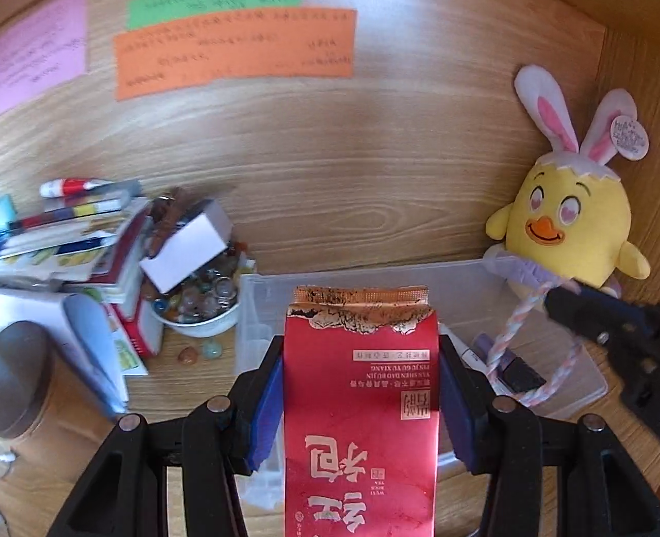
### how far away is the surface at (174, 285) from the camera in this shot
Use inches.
9.6 inches.

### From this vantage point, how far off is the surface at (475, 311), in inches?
12.2 inches.

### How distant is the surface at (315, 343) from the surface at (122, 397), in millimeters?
235 millimeters.

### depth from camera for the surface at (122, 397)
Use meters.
0.223 meters.

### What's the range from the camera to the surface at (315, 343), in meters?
0.106 meters.

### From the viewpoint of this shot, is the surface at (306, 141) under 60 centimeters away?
Yes.

